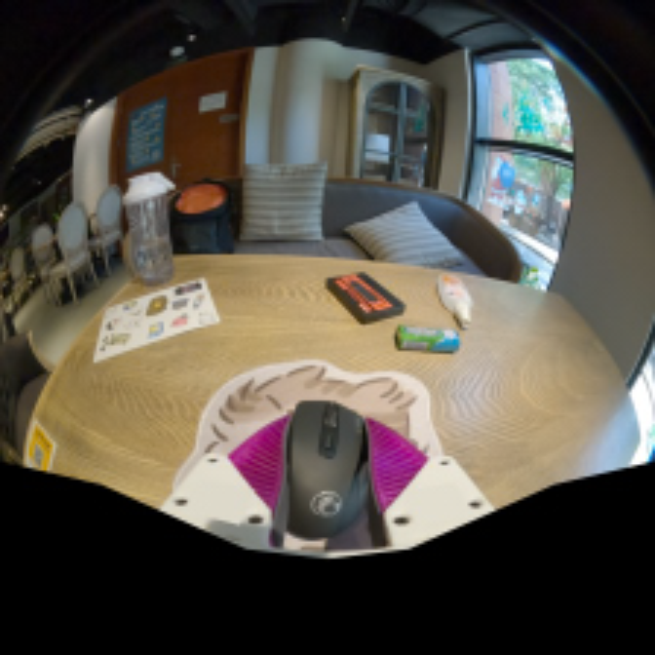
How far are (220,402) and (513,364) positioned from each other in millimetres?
393

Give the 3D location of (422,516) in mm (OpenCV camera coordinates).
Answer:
(32, 65, 64)

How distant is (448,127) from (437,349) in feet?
7.811

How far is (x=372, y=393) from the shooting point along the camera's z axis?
10.27 inches

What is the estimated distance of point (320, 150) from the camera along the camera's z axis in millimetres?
2057

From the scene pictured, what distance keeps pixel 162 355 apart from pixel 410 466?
311 millimetres

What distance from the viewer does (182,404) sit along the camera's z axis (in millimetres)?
227

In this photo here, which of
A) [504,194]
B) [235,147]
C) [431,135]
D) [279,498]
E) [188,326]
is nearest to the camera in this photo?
[279,498]

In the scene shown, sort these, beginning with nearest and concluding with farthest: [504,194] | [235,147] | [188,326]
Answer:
[188,326], [504,194], [235,147]

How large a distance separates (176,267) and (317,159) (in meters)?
2.214

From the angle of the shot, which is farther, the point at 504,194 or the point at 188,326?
the point at 504,194

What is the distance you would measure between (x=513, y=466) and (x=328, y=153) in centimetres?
266.1

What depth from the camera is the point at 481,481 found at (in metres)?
0.174

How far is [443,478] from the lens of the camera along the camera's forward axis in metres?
0.084

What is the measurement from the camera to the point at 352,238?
127.5cm

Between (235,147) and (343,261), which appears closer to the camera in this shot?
(343,261)

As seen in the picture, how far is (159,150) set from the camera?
1802mm

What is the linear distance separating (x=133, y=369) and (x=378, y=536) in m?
0.326

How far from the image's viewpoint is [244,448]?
0.110 metres

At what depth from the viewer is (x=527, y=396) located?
255 mm

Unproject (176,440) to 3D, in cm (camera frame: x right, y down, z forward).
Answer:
(-14.3, 10.8, 19.4)

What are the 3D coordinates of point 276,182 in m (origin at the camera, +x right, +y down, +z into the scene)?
(-0.256, -0.713, 1.110)

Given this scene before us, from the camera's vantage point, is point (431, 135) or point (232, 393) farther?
point (431, 135)
